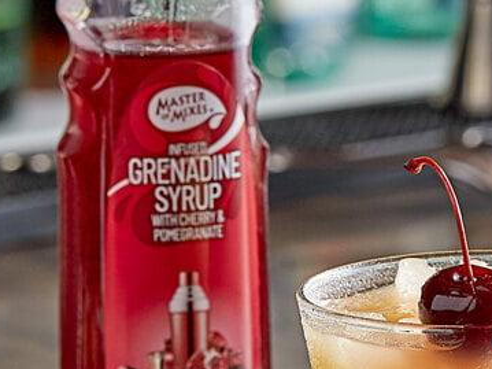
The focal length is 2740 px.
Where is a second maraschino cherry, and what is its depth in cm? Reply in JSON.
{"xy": [468, 287], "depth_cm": 63.0}
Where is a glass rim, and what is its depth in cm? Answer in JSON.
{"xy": [477, 257], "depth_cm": 69.2}
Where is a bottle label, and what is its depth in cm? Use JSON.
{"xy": [181, 290], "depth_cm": 72.6}
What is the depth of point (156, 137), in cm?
71.9
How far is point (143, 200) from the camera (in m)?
0.720
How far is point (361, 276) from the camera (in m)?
0.678
